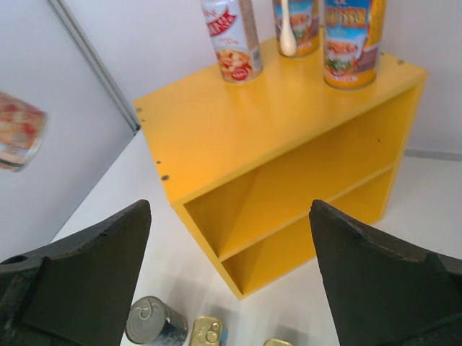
> Does the extended centerline of the gripper come within 4.3 centimetres of the slim can at (304, 11)?
No.
> Ignoring left-right and up-down, how far ahead of the fingers along the approach axis is the tall can at (354, 21)? Use centimetres.
22.2
> Quick sanity check: is the tin at (209, 331) closer than 20 centimetres to the end effector tips?
No.
> How far do the fingertips need to slide left or right to match up with the tall can at (354, 21)? Use centimetres.
12.8 to the right
